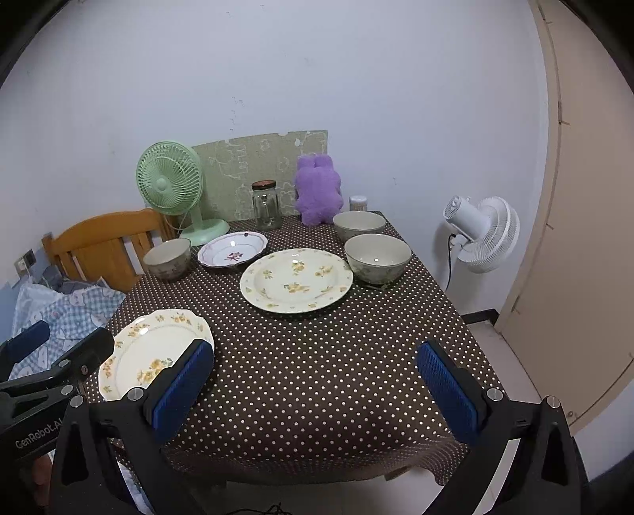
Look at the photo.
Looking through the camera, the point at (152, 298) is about 45.4 centimetres away.
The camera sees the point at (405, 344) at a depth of 33.9 centimetres.
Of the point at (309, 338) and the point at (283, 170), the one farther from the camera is the point at (283, 170).
